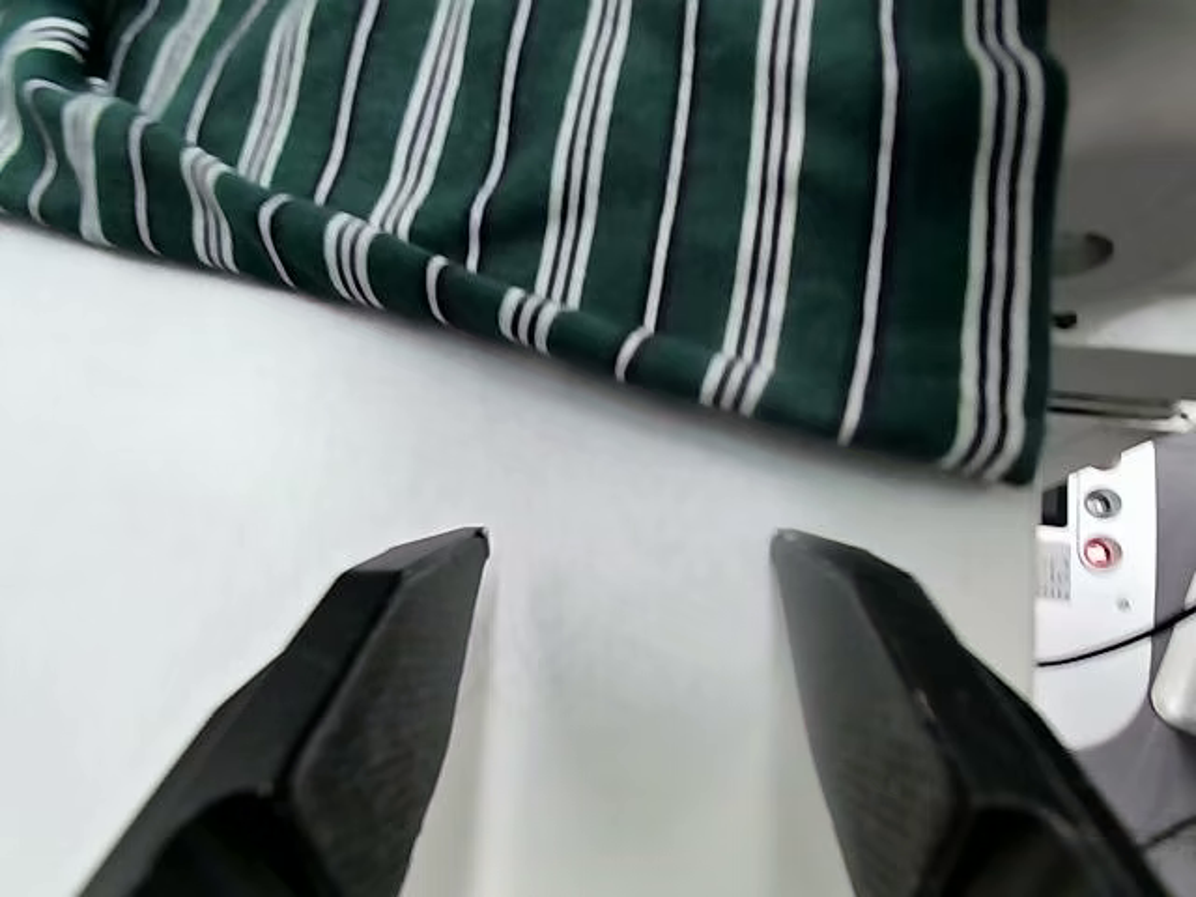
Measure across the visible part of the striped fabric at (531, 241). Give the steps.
True span ≈ 23.3 cm
Opposite edges: (86, 241), (1049, 241)
Apparent span = 1049 − 86 = 963 px
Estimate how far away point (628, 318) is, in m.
0.118
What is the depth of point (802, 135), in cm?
11.2
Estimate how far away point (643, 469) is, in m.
0.120
